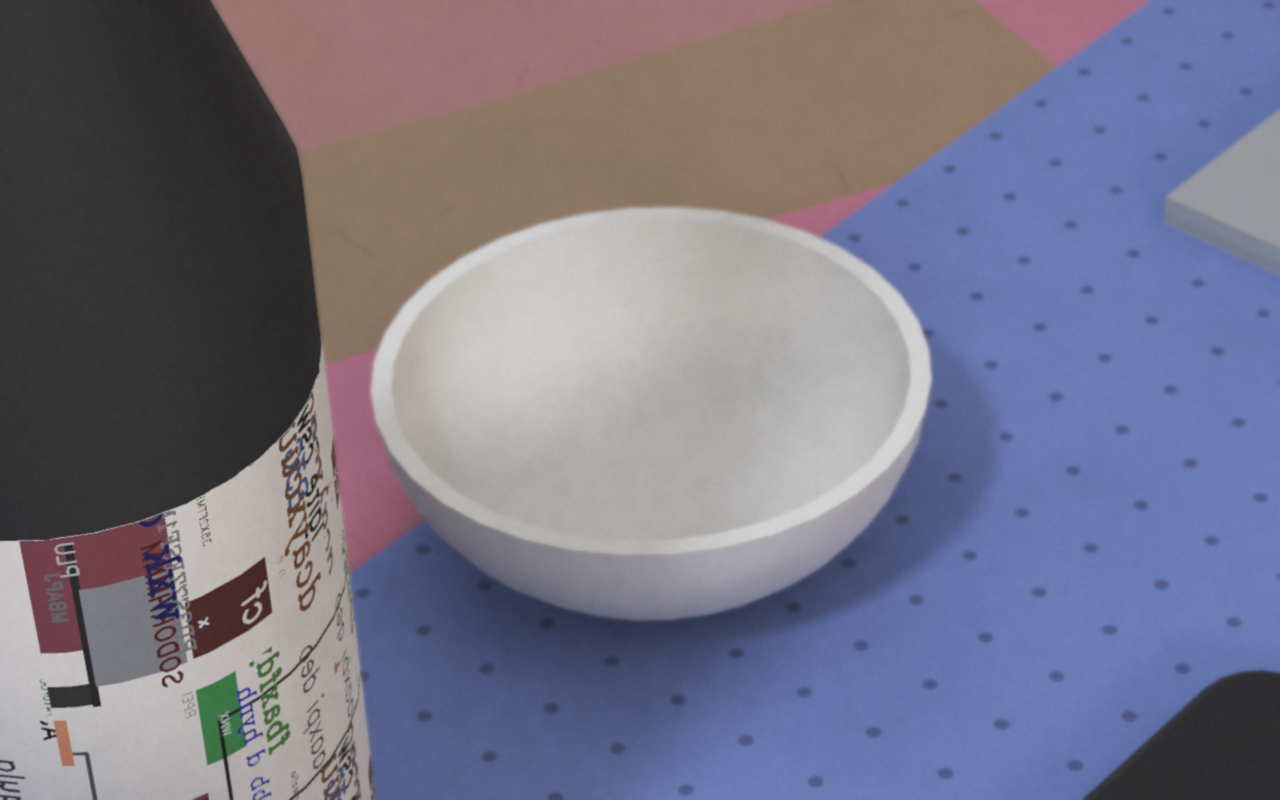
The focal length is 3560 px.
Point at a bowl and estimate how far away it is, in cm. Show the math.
Pixel: (652, 407)
Endpoints: (375, 413), (923, 413)
Size in pixels = 923 − 375 = 548 px
Physical size ≈ 8.1 cm
Distance = focal length × physical size ÷ size in pixels = 3560 × 8.1 ÷ 548 = 52.6 cm
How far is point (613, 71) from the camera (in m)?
0.651
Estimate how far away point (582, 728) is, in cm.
51.6
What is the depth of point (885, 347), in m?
0.545
